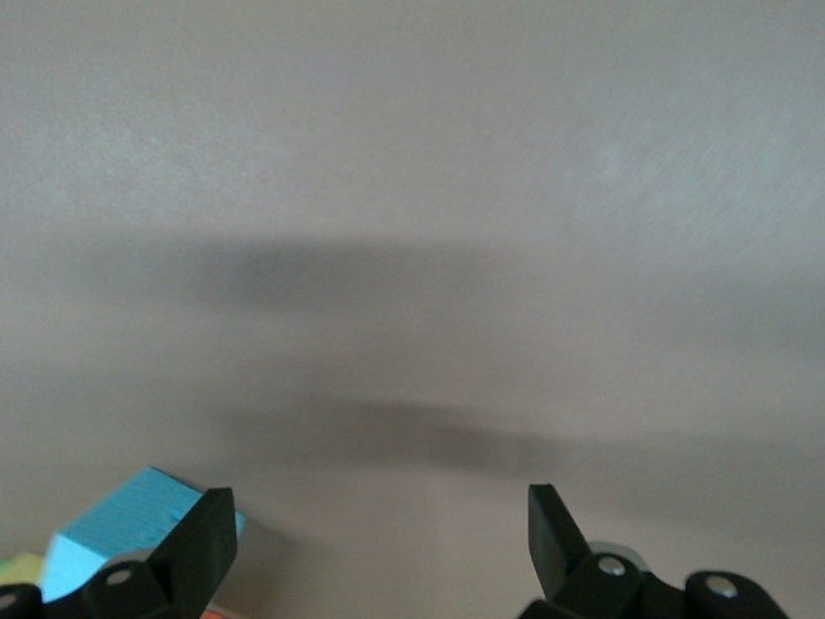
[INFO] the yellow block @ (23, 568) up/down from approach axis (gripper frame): down 9.7 centimeters
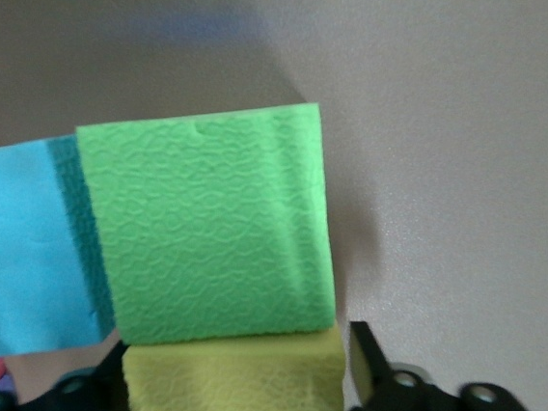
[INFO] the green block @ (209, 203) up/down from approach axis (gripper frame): up 6.6 centimeters
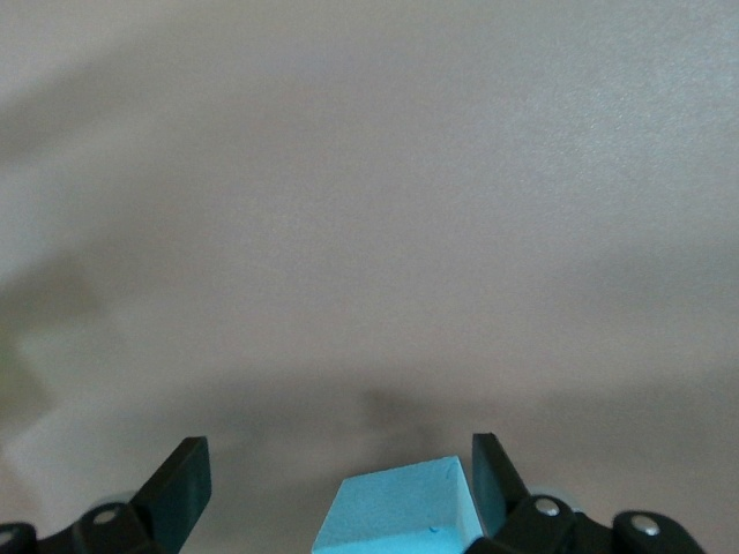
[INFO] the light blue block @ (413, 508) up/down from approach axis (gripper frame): down 2.9 centimeters
